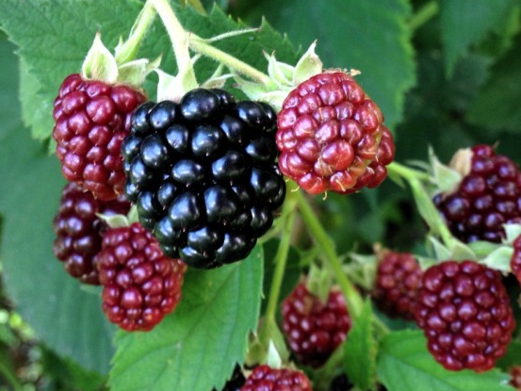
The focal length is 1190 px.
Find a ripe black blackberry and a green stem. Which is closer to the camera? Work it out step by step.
Ripe black blackberry: at (204, 174), depth ≈ 14.3 cm
Green stem: at (328, 252), depth ≈ 19.2 cm
Compare the depths: 14.3 < 19.2
Closer to the camera: ripe black blackberry
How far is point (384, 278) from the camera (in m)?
0.202
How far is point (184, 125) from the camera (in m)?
0.142
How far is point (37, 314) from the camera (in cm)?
24.7
